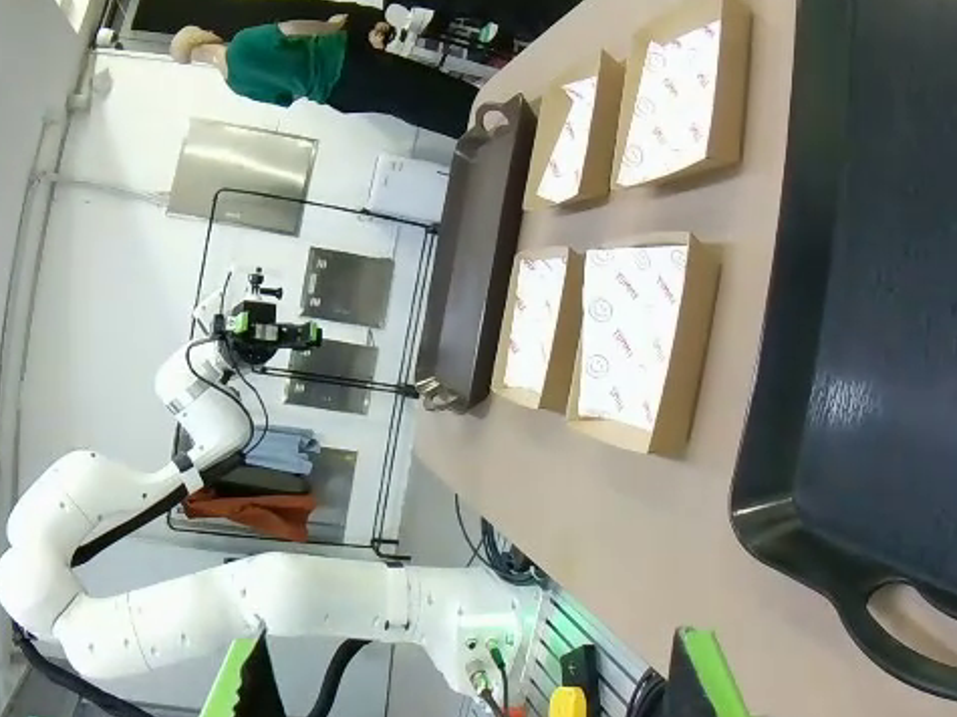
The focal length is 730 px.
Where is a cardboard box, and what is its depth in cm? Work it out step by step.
Position in the image: (651, 287)
Opposite edges: (630, 449), (655, 237)
Size in pixels = √((655 − 630)² + (449 − 237)²) = 213 px
Real size ≈ 14.9 cm
Depth = focal length × real size / size in pixels = 730 × 14.9 / 213 = 51.1 cm
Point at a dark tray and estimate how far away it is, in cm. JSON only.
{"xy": [921, 444], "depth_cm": 27.6}
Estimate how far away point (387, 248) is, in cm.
430.6
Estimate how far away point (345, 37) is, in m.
2.543
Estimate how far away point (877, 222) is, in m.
0.307
